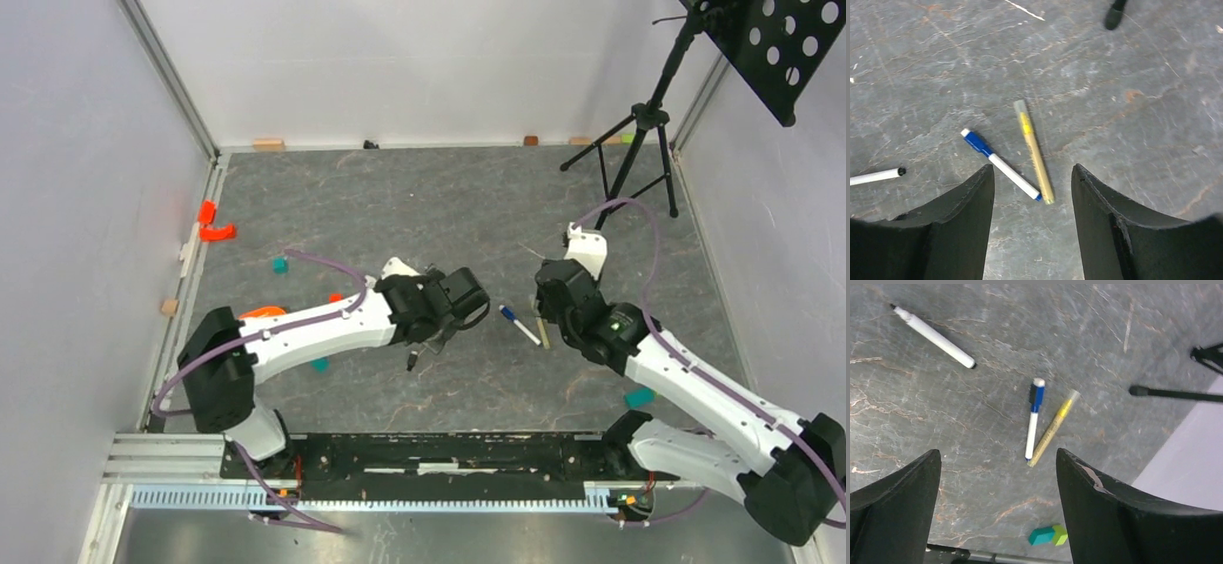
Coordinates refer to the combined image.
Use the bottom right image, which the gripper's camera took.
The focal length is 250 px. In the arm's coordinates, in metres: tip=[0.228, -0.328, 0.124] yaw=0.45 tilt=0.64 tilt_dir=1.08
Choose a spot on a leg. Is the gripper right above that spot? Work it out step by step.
Leg: pixel (1186, 394)
Going straight down, the gripper lands at: (932, 391)
Offset right in the picture ~ 0.345 m
Offset up in the picture ~ -0.052 m
Picture right, in the arm's axes = (cos(yaw), sin(yaw)) = (cos(0.45), sin(0.45)) = (0.900, 0.435)
Picture up, in the arm's axes = (-sin(yaw), cos(yaw)) = (-0.435, 0.900)
Move = offset right * picture right + offset up * picture up = 0.345 * (0.900, 0.435) + (-0.052) * (-0.435, 0.900) = (0.333, 0.103) m
New position = tip + move = (0.228, -0.328) + (0.333, 0.103) = (0.561, -0.225) m
Distance to move = sqrt(0.333**2 + 0.103**2) = 0.349 m
Lined up (within 0.02 m)? 0.349 >= 0.02, so no
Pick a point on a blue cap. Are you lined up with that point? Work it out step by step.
Blue cap: pixel (1037, 398)
Going straight down, the gripper lands at: (932, 391)
Offset right in the picture ~ 0.117 m
Offset up in the picture ~ -0.030 m
Picture right, in the arm's axes = (cos(yaw), sin(yaw)) = (cos(0.45), sin(0.45)) = (0.900, 0.435)
Picture up, in the arm's axes = (-sin(yaw), cos(yaw)) = (-0.435, 0.900)
Move = offset right * picture right + offset up * picture up = 0.117 * (0.900, 0.435) + (-0.030) * (-0.435, 0.900) = (0.118, 0.024) m
New position = tip + move = (0.228, -0.328) + (0.118, 0.024) = (0.346, -0.304) m
Distance to move = sqrt(0.118**2 + 0.024**2) = 0.120 m
Lined up (within 0.02 m)? 0.120 >= 0.02, so no
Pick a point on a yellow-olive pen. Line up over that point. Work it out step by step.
Yellow-olive pen: pixel (1053, 426)
Going straight down, the gripper lands at: (932, 391)
Offset right in the picture ~ 0.151 m
Offset up in the picture ~ -0.080 m
Picture right, in the arm's axes = (cos(yaw), sin(yaw)) = (cos(0.45), sin(0.45)) = (0.900, 0.435)
Picture up, in the arm's axes = (-sin(yaw), cos(yaw)) = (-0.435, 0.900)
Move = offset right * picture right + offset up * picture up = 0.151 * (0.900, 0.435) + (-0.080) * (-0.435, 0.900) = (0.171, -0.006) m
New position = tip + move = (0.228, -0.328) + (0.171, -0.006) = (0.399, -0.334) m
Distance to move = sqrt(0.171**2 + (-0.006)**2) = 0.171 m
Lined up before the move (within 0.02 m)? 0.171 >= 0.02, so no
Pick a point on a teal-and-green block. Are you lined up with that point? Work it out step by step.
Teal-and-green block: pixel (1047, 534)
Going straight down, the gripper lands at: (932, 391)
Offset right in the picture ~ 0.166 m
Offset up in the picture ~ -0.309 m
Picture right, in the arm's axes = (cos(yaw), sin(yaw)) = (cos(0.45), sin(0.45)) = (0.900, 0.435)
Picture up, in the arm's axes = (-sin(yaw), cos(yaw)) = (-0.435, 0.900)
Move = offset right * picture right + offset up * picture up = 0.166 * (0.900, 0.435) + (-0.309) * (-0.435, 0.900) = (0.284, -0.206) m
New position = tip + move = (0.228, -0.328) + (0.284, -0.206) = (0.512, -0.534) m
Distance to move = sqrt(0.284**2 + (-0.206)**2) = 0.351 m
Lined up (within 0.02 m)? 0.351 >= 0.02, so no
